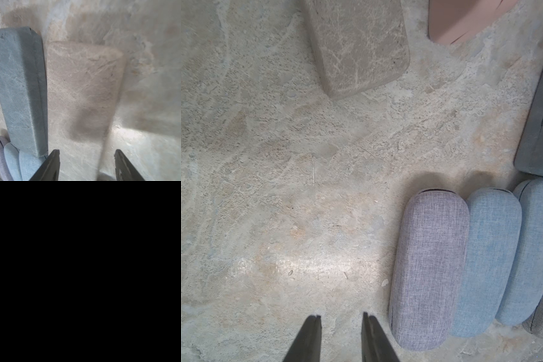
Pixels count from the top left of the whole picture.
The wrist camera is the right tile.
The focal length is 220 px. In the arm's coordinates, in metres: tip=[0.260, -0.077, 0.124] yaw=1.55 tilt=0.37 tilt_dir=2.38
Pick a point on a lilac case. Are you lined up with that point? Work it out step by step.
Lilac case: pixel (426, 265)
Spot straight below the gripper: (312, 233)
Gap right in the picture ~ 0.103 m
Gap up in the picture ~ -0.028 m
Picture right, in the arm's axes = (cos(yaw), sin(yaw)) = (cos(1.55), sin(1.55)) = (0.021, 1.000)
Picture up, in the arm's axes = (-sin(yaw), cos(yaw)) = (-1.000, 0.021)
Move = gap right * picture right + gap up * picture up = 0.103 * (0.021, 1.000) + (-0.028) * (-1.000, 0.021) = (0.030, 0.102) m
Goal = tip + move = (0.260, -0.077) + (0.030, 0.102) = (0.290, 0.025) m
Distance to move = sqrt(0.030**2 + 0.102**2) = 0.106 m
Lined up (within 0.02 m)? 0.106 >= 0.02, so no
